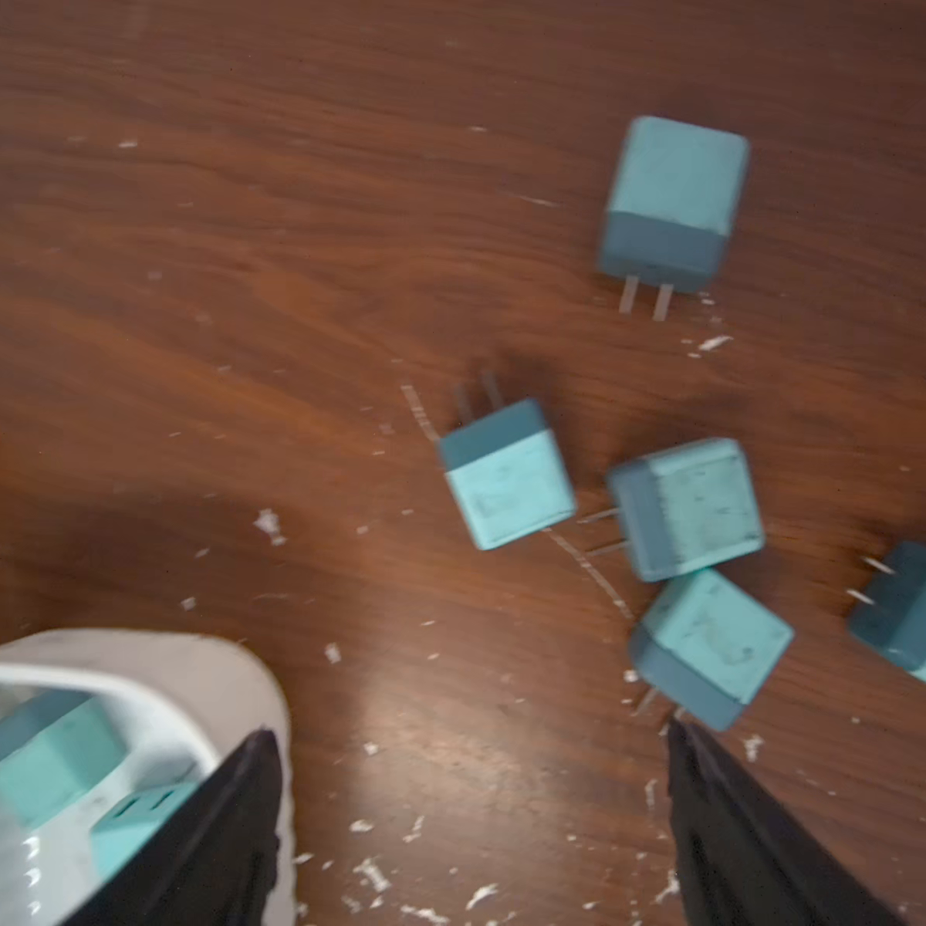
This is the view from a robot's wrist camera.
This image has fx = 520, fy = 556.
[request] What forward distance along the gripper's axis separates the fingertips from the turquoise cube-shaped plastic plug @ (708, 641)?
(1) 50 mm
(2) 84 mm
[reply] 2
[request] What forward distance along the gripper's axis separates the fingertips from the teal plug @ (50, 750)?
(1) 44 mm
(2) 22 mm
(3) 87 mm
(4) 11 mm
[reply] 3
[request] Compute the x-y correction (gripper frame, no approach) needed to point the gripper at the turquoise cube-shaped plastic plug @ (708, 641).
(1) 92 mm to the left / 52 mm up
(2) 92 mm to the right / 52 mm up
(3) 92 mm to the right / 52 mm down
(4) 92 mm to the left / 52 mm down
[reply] 3
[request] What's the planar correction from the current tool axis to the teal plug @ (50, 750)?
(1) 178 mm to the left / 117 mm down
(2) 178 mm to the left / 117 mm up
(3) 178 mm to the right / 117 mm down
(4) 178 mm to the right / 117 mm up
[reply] 1
